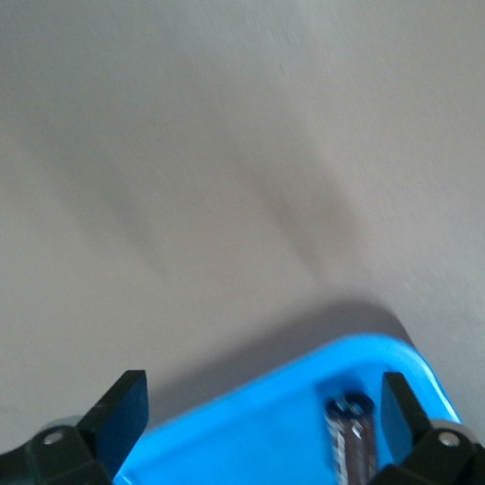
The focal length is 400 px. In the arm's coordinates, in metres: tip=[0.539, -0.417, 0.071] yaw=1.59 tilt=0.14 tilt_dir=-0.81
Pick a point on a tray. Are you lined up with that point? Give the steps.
Tray: pixel (265, 423)
Where the gripper would land: (285, 323)
Gap right in the picture ≈ -0.014 m
Gap up in the picture ≈ -0.069 m
Picture right, in the arm's axes = (cos(yaw), sin(yaw)) = (cos(1.59), sin(1.59)) = (-0.019, 1.000)
Picture up, in the arm's axes = (-sin(yaw), cos(yaw)) = (-1.000, -0.019)
Move = gap right × picture right + gap up × picture up = -0.014 × (-0.019, 1.000) + (-0.069) × (-1.000, -0.019) = (0.069, -0.013) m
New position = tip + move = (0.539, -0.417) + (0.069, -0.013) = (0.608, -0.430) m
Length of the move = √(0.069² + (-0.013)²) = 0.070 m
Lined up (within 0.02 m)? 0.070 ≥ 0.02, so no
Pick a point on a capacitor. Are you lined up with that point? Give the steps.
Capacitor: pixel (353, 434)
Where the gripper would land: (285, 323)
Gap right in the picture ≈ 0.040 m
Gap up in the picture ≈ -0.053 m
Picture right, in the arm's axes = (cos(yaw), sin(yaw)) = (cos(1.59), sin(1.59)) = (-0.019, 1.000)
Picture up, in the arm's axes = (-sin(yaw), cos(yaw)) = (-1.000, -0.019)
Move = gap right × picture right + gap up × picture up = 0.040 × (-0.019, 1.000) + (-0.053) × (-1.000, -0.019) = (0.052, 0.041) m
New position = tip + move = (0.539, -0.417) + (0.052, 0.041) = (0.591, -0.376) m
Length of the move = √(0.052² + 0.041²) = 0.066 m
Lined up (within 0.02 m)? 0.066 ≥ 0.02, so no
